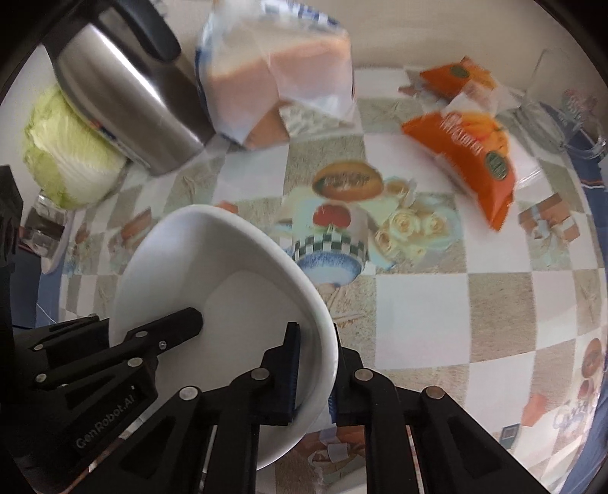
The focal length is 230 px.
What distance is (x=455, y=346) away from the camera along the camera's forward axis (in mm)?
124

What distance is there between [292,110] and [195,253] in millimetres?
124

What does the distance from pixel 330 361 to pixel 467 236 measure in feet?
0.457

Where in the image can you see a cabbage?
(65, 160)

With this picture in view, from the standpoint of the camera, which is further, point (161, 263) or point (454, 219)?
point (454, 219)

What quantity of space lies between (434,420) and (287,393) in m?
0.049

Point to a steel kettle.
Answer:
(125,106)

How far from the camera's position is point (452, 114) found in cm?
12.3

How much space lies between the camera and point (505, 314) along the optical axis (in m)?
0.119

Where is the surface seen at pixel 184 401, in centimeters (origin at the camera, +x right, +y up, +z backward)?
(-4.1, -4.4, -6.0)

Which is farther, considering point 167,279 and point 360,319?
point 360,319

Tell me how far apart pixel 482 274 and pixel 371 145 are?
0.134m

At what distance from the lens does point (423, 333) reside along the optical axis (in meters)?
0.132

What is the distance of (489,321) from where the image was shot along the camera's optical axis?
0.121 meters

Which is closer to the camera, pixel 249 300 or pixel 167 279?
pixel 167 279

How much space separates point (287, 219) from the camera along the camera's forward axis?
169 mm

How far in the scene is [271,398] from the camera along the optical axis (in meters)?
0.069

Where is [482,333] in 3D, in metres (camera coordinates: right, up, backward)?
(0.118, -0.044, -0.121)

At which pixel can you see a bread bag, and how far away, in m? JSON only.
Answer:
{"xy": [277, 76], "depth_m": 0.110}

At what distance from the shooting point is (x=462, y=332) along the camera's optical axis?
0.410 feet
